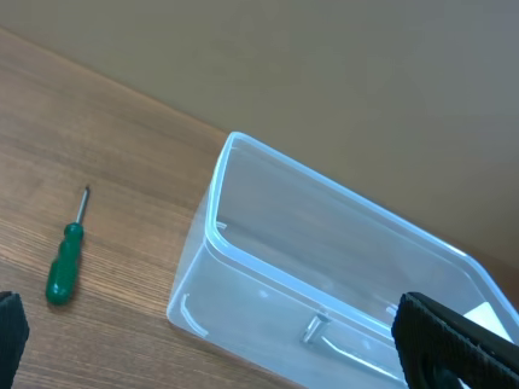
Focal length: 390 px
(1) Which of the gripper's sides, right or left, faces the screwdriver at column 63, row 273 from the wrist camera's view?
Solution: left
(2) Facing the lens head-on, would the screwdriver at column 63, row 273 be off to your right or left?
Solution: right
